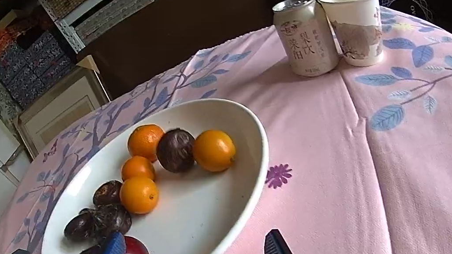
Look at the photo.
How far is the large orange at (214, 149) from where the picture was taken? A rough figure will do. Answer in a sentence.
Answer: The camera is separated from the large orange at (214, 149) by 9 in.
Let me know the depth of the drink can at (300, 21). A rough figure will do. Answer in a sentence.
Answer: The depth at the drink can at (300, 21) is 10 in.
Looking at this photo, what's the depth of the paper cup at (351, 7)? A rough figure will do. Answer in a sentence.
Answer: The paper cup at (351, 7) has a depth from the camera of 8 in.
